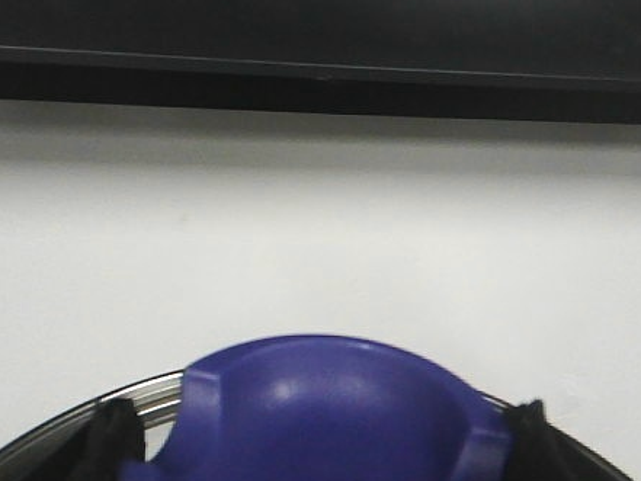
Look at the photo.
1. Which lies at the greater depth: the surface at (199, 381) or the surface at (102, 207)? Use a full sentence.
Of the surface at (199, 381) and the surface at (102, 207), the more distant from the viewpoint is the surface at (102, 207).
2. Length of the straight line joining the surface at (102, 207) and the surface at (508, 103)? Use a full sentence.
The estimated distance from the surface at (508, 103) to the surface at (102, 207) is 8.5 in.
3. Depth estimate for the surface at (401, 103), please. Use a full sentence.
The distance between the lens and the surface at (401, 103) is 13.1 in.
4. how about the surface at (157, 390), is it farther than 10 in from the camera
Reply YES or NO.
NO
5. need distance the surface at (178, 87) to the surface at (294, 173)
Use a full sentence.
The vector from the surface at (178, 87) to the surface at (294, 173) has a length of 4.1 in.
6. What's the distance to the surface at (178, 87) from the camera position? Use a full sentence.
The distance between the lens and the surface at (178, 87) is 12.2 in.
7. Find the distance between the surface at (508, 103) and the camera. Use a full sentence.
The camera is separated from the surface at (508, 103) by 13.5 in.
